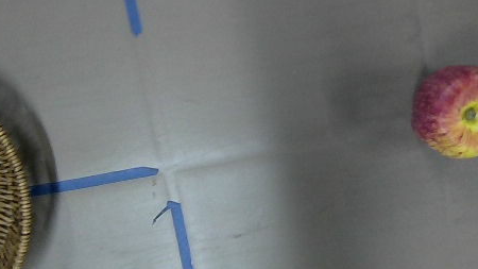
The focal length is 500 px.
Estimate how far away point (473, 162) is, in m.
0.417
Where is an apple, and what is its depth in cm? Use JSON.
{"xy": [461, 101], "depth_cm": 35.0}
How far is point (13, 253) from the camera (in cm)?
43.0
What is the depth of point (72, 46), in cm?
42.4
